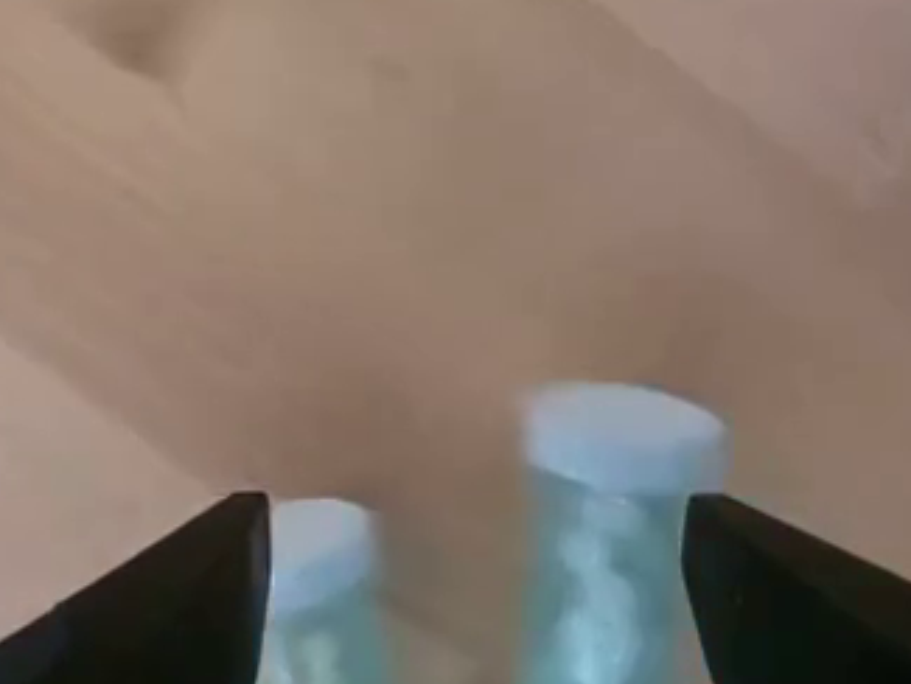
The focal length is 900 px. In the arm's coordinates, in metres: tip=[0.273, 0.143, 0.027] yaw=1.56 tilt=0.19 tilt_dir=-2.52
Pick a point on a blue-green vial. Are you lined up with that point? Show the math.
Blue-green vial: pixel (623, 447)
Where the gripper would land: (494, 435)
Error right in the picture ≈ 0.020 m
Error up in the picture ≈ 0.001 m
Picture right, in the arm's axes = (cos(yaw), sin(yaw)) = (cos(1.56), sin(1.56)) = (0.011, 1.000)
Picture up, in the arm's axes = (-sin(yaw), cos(yaw)) = (-1.000, 0.011)
Move = error right × picture right + error up × picture up = 0.020 × (0.011, 1.000) + 0.001 × (-1.000, 0.011) = (-0.001, 0.020) m
Target = tip + move = (0.273, 0.143) + (-0.001, 0.020) = (0.272, 0.163) m
Distance to move = √((-0.001)² + 0.020²) = 0.02002 m
Lined up (within 0.02 m)? 0.02002 ≥ 0.02, so no
